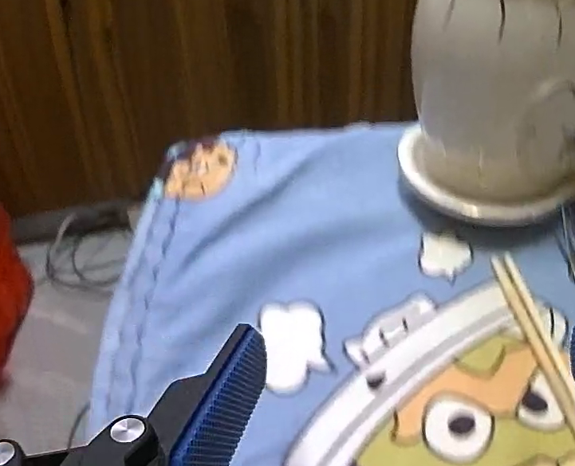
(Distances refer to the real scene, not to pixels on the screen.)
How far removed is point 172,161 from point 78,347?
2.147 ft

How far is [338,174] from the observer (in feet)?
0.921

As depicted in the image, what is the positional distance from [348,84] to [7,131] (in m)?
0.671

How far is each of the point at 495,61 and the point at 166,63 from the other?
72.9 cm

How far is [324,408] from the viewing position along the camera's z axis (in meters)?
0.182

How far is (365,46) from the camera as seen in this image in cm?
82.4

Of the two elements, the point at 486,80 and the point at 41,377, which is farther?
the point at 41,377

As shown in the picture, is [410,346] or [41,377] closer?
[410,346]

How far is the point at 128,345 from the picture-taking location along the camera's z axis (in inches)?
8.20

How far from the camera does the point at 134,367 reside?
197 millimetres

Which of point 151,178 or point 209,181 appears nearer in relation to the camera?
point 209,181

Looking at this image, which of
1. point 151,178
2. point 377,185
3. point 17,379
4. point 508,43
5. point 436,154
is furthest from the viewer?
point 151,178

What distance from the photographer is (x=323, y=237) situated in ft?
0.811

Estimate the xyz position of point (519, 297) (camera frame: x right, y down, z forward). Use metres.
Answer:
(0.105, 0.031, 0.207)

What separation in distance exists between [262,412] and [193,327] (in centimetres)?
5.0

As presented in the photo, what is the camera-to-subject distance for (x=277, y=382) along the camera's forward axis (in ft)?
0.632

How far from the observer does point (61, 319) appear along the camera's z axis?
881 mm

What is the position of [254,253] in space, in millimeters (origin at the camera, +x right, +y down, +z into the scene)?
(-17, 10, 242)

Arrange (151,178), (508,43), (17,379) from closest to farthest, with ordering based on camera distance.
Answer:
(508,43) → (17,379) → (151,178)

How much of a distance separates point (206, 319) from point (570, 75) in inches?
7.41

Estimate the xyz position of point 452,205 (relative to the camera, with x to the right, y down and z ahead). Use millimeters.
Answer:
(79, -13, 227)

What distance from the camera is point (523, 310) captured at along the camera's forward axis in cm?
20.1

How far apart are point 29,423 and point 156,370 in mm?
715
